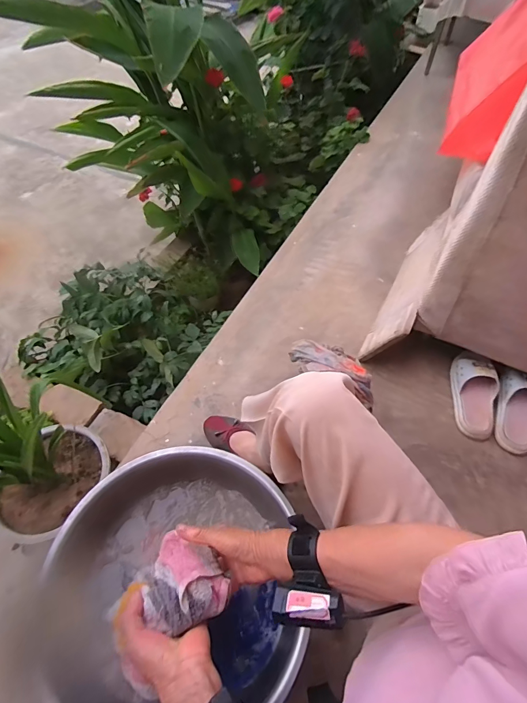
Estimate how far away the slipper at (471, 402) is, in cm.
90.2
